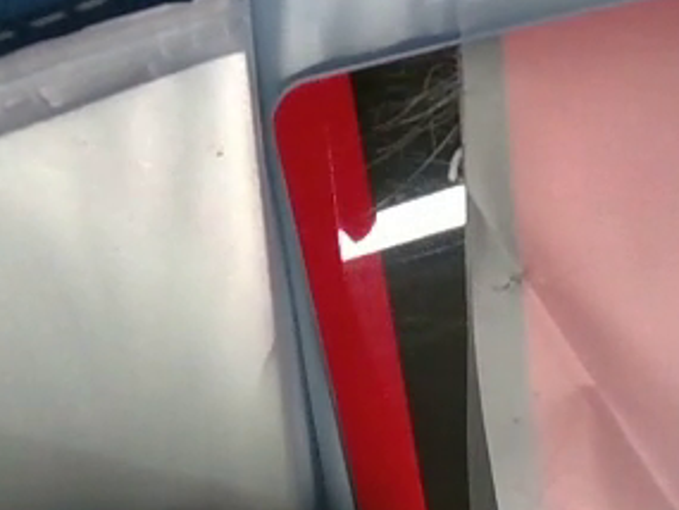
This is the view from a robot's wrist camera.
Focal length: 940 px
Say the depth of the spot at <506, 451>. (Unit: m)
about 0.08 m
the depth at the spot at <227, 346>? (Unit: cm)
about 7 cm
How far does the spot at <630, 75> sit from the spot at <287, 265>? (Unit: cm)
about 3 cm
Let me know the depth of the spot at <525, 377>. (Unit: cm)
about 8 cm
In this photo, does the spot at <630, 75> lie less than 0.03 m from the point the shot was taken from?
no
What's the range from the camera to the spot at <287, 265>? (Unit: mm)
about 69 mm
